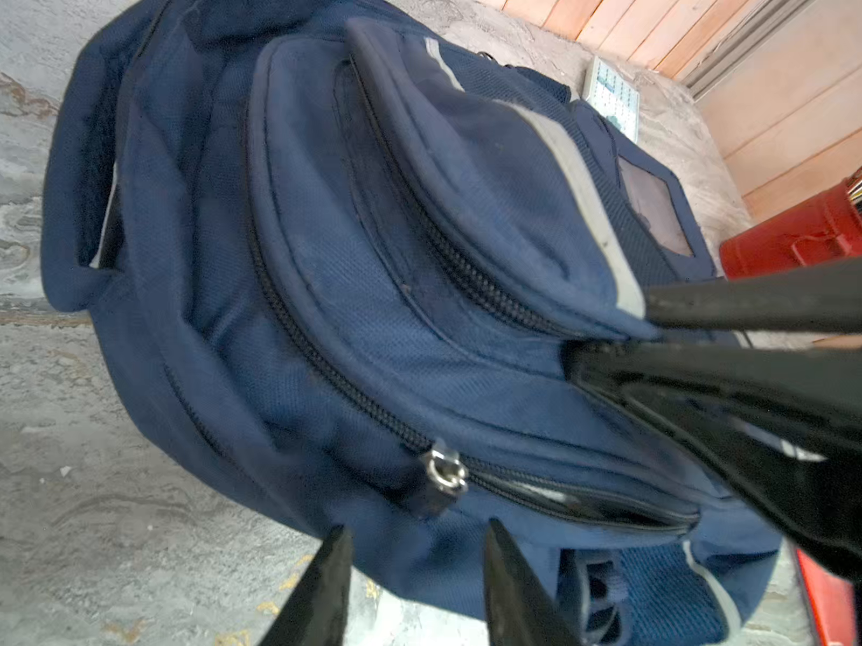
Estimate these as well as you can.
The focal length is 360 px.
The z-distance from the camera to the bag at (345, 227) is 9.7 cm.
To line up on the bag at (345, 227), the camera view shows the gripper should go up.
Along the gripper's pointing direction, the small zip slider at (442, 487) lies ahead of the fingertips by 0.5 cm.
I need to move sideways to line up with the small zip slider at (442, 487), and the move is 0.8 cm to the right.
